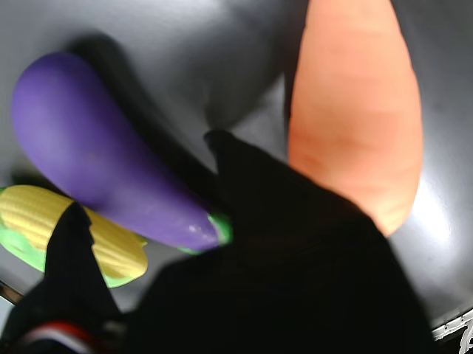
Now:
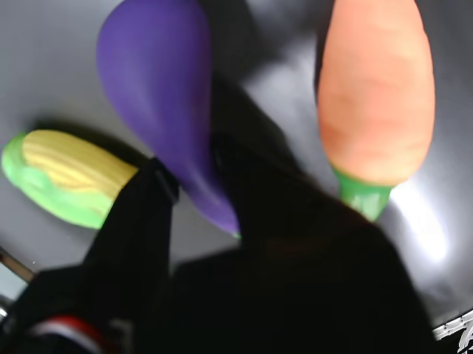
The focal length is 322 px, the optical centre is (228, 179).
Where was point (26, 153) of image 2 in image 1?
[4, 214]
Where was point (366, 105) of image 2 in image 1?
[340, 170]
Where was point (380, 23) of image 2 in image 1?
[356, 72]
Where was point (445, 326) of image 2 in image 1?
[445, 326]
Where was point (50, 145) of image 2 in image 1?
[24, 206]
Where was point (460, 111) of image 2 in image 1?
[452, 138]
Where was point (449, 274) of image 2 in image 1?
[446, 283]
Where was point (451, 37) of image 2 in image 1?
[443, 60]
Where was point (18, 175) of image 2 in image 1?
[0, 235]
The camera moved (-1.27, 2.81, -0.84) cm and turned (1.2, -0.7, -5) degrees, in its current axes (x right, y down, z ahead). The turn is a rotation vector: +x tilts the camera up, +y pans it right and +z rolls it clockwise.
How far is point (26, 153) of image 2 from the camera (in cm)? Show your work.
Match in image 1: (4, 214)
Lens distortion: too large to triangulate
Depth by eye ≈ 15.6 cm
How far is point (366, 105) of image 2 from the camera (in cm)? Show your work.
Match in image 1: (340, 170)
Lens distortion: too large to triangulate
Depth by eye ≈ 10.0 cm
